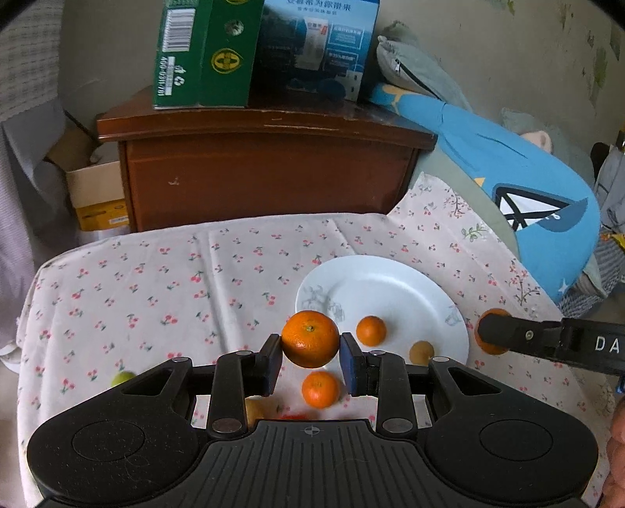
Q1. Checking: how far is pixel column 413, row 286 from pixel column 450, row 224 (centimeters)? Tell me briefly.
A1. About 12.8 centimeters.

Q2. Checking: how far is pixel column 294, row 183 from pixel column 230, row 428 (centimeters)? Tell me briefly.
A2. About 38.1 centimeters.

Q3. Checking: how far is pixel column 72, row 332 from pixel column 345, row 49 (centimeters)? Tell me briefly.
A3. About 63.0 centimeters.

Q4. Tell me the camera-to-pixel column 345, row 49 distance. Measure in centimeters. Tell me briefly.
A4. 44.8 centimeters from the camera.

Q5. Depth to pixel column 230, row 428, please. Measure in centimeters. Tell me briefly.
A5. Close to 6.0 centimeters.

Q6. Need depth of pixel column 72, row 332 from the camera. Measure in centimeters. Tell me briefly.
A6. Approximately 22.0 centimeters.

